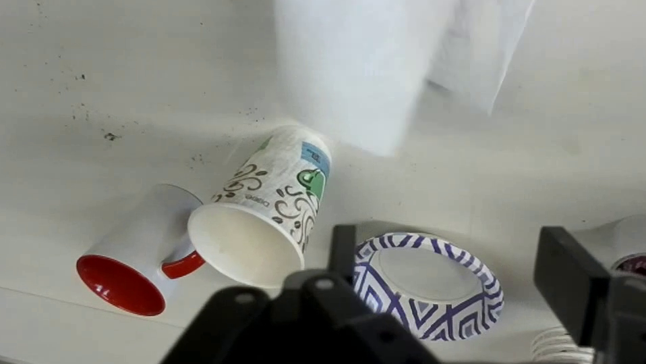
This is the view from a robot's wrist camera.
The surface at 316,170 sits 395 mm from the camera.
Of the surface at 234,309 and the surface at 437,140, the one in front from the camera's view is the surface at 234,309.
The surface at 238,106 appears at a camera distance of 425 mm.
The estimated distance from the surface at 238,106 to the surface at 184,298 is 365 mm.
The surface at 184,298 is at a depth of 687 mm.
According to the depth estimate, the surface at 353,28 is 345 mm from the camera.
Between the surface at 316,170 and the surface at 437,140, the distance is 98 mm.
